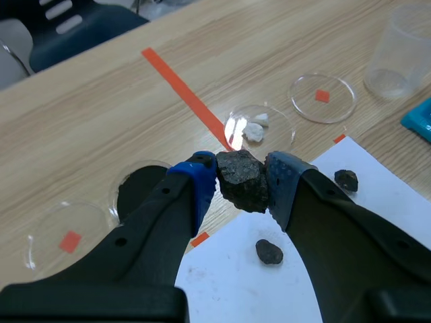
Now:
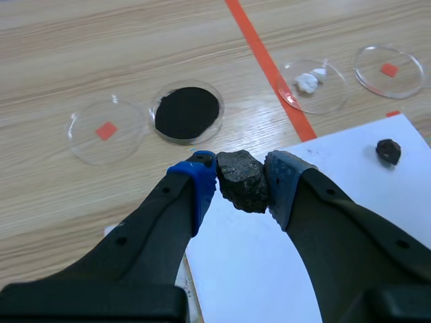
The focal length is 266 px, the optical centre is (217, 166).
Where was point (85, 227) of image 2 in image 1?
out of view
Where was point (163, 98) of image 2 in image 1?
[120, 187]
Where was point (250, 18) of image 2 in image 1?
[182, 77]
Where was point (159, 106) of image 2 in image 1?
[118, 196]
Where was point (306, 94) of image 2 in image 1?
[255, 143]
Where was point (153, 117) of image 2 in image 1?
[114, 211]
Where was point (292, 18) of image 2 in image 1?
[222, 67]
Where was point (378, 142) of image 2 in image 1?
[335, 173]
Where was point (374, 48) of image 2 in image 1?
[303, 78]
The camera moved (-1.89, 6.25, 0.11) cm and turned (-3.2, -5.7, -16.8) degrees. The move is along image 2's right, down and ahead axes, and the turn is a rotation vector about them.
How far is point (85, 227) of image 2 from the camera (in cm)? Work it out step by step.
Same point in image 1: out of view, so can't triangulate
Depth by eye ≈ 26.0 cm
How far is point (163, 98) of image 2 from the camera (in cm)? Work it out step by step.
Same point in image 1: (120, 187)
Lens distortion: small
Without the rotation = (120, 187) rotated by (3.2, 5.7, 16.8) degrees = (149, 148)
Shift in y = 148 − 98 = 50 px
Pixels from centre = 148 − 166 = -18 px
Depth = (focal length × move down − pixels from centre × move ahead) ÷ shift = (266 × 6.25 − (-18) × 0.11) ÷ 50 = (1662.5 − (-1.98)) ÷ 50 = 1664.48 ÷ 50 = 33.3 cm
